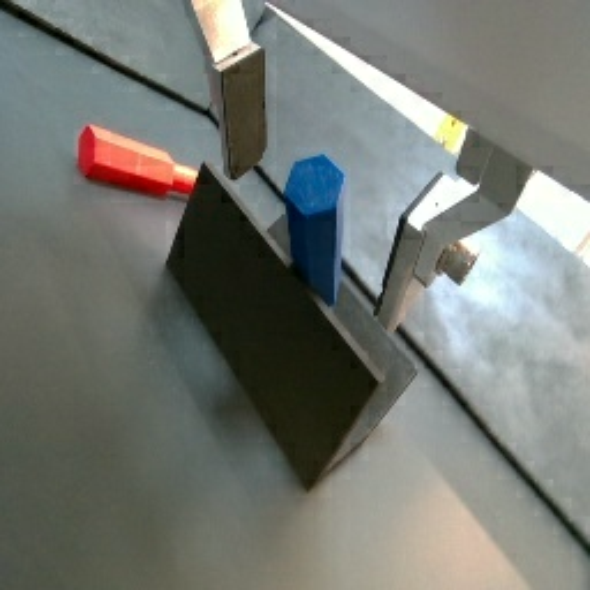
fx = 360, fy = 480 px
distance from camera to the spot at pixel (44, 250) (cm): 15.3
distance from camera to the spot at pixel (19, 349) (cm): 11.6
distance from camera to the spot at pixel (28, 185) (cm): 17.5
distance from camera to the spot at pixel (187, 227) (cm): 19.1
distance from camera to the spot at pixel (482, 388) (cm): 33.1
